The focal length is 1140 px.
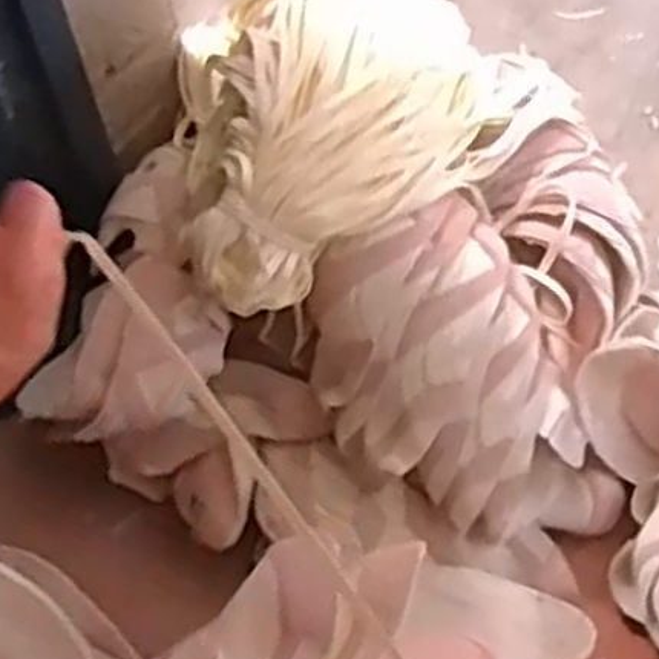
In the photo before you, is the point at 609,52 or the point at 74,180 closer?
the point at 74,180

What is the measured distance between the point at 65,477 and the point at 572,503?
0.500 m

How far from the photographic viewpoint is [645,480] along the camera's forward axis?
102.5 centimetres

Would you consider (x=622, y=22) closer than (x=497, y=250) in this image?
No

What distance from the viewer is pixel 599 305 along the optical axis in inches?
38.86

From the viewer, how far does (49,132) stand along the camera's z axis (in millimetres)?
959

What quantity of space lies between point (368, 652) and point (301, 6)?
0.491 m

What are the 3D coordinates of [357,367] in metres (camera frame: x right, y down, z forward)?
(0.023, 0.029, 0.899)

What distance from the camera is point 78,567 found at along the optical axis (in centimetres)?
110.2

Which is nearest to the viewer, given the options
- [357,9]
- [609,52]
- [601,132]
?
[357,9]

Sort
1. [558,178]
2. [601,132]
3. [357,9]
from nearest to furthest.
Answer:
[357,9] → [558,178] → [601,132]

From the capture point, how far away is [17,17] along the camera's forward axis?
87.3 centimetres

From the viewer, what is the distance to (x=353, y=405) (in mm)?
919

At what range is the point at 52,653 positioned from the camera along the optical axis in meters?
0.746

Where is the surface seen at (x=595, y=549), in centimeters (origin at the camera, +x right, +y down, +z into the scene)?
(24.1, 19.9, 103.2)

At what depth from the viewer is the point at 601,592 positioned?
40.60 inches

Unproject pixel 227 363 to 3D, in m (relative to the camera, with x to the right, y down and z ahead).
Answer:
(-0.084, 0.028, 0.963)

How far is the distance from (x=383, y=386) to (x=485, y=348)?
0.277 ft

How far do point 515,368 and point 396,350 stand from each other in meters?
0.103

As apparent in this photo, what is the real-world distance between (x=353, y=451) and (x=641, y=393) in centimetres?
26.3

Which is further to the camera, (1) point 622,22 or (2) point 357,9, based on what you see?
(1) point 622,22

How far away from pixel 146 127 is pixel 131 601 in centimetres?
45.4

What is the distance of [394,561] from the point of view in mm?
658
